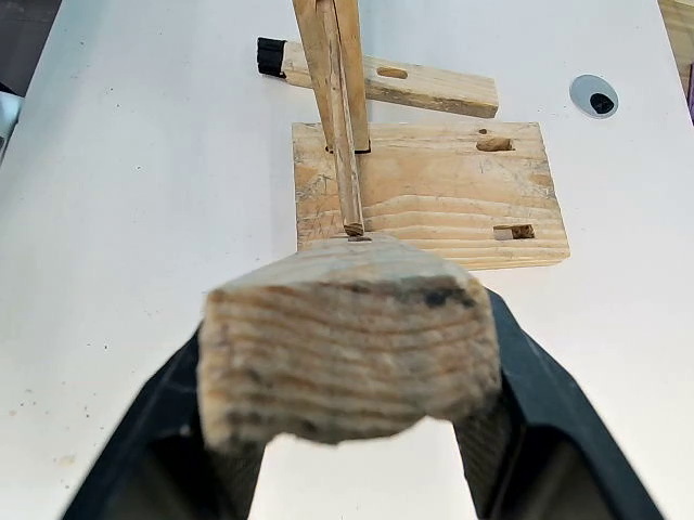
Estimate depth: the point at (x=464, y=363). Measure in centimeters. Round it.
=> 6
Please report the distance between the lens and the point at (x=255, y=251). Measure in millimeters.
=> 283
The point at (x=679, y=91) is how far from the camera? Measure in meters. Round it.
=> 0.39
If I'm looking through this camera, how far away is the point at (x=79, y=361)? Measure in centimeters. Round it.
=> 25
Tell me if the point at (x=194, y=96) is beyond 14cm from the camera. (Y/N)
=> Y
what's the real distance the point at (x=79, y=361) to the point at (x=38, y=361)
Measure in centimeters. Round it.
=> 3
